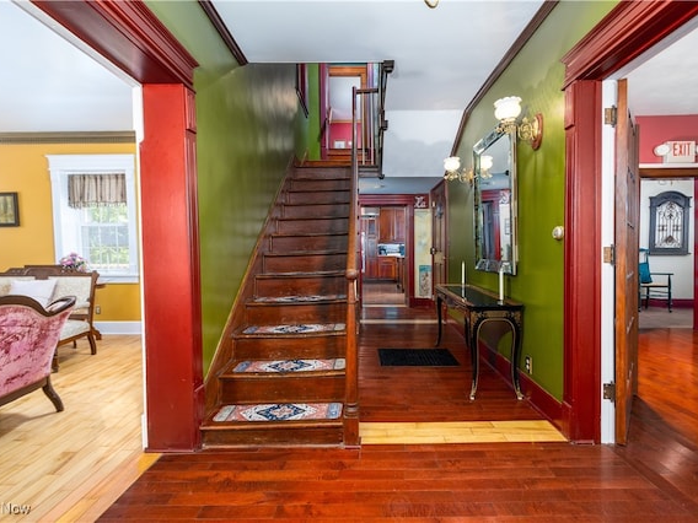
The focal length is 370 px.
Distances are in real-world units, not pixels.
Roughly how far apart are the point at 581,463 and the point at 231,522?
1.71 m

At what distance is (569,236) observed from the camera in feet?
6.70

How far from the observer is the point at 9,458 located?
6.90 ft

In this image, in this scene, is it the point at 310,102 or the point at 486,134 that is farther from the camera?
the point at 310,102

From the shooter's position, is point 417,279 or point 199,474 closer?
point 199,474

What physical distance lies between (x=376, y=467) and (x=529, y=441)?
92cm

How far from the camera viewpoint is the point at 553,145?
7.33ft

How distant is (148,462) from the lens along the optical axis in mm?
1972

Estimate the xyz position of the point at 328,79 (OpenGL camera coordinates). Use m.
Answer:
(-0.37, 3.38, -6.81)

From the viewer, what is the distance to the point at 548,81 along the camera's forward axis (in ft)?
7.48

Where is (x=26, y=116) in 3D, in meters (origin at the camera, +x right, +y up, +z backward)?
(-3.74, 1.69, -4.33)

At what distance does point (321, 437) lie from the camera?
209 cm

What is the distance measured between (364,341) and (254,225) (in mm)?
2000

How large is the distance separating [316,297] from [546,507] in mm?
2018

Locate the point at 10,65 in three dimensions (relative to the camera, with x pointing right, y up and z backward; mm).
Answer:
(-2823, 1635, -3113)

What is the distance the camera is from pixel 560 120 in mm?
2135

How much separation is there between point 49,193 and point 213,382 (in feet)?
14.8

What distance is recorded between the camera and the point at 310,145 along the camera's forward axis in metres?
6.13

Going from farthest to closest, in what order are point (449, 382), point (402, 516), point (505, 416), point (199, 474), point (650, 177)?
point (650, 177) > point (449, 382) > point (505, 416) > point (199, 474) > point (402, 516)

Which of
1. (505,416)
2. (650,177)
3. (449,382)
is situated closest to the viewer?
(505,416)

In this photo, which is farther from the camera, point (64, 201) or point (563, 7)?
point (64, 201)

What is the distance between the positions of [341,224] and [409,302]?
11.3 ft

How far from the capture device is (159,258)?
6.58 feet
